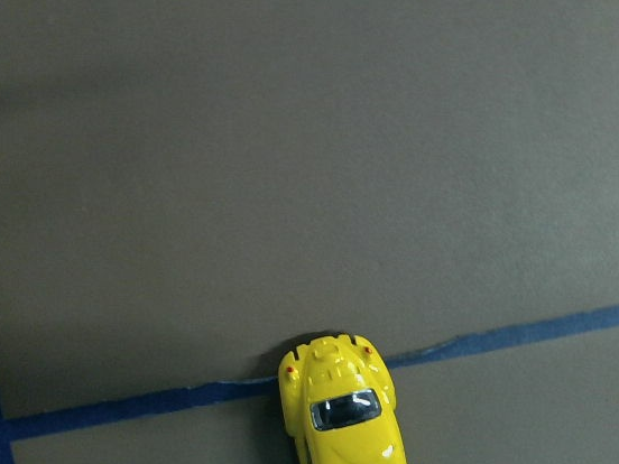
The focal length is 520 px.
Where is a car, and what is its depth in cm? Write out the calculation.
Position in the image: (336, 390)
Edges: (292, 438), (395, 418)
Apparent span = √((395 - 292)² + (438 - 418)²) = 105 px
Actual span ≈ 4.1 cm
Depth = focal length × actual span / apparent span = 520 × 4.1 / 105 = 20.3 cm
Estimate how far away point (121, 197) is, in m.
0.213
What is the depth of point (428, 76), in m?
0.219
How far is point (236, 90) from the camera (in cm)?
21.3
